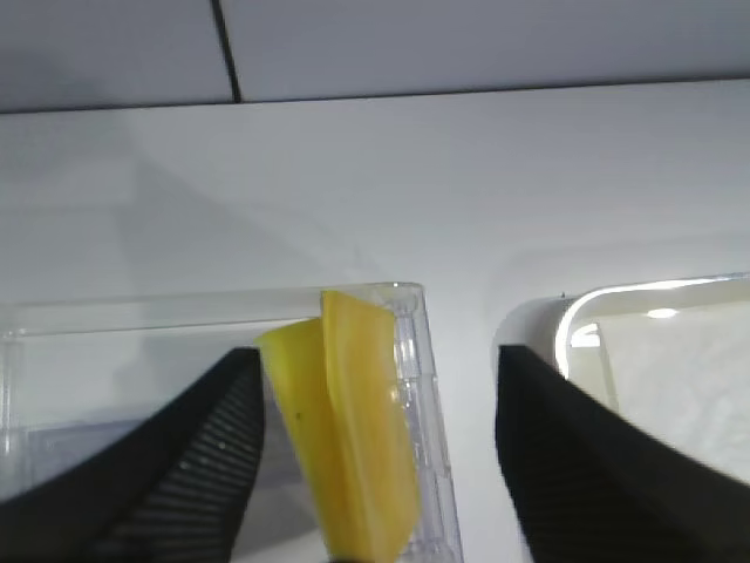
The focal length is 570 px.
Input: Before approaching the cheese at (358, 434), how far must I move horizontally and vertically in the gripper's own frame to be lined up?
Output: left 0.7cm / down 5.1cm
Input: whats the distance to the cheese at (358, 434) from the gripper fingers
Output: 7.0cm
